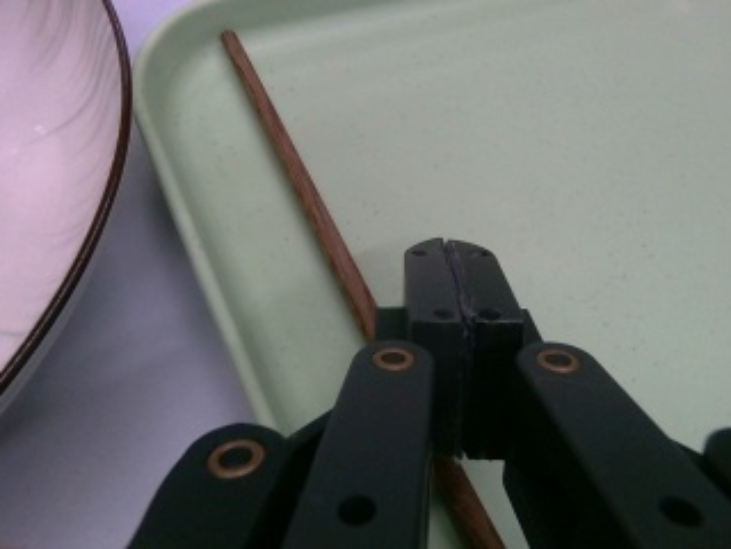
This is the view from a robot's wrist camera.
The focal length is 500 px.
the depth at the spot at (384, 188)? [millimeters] Roughly 126 mm
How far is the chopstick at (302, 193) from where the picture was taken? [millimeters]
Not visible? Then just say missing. Roughly 121 mm
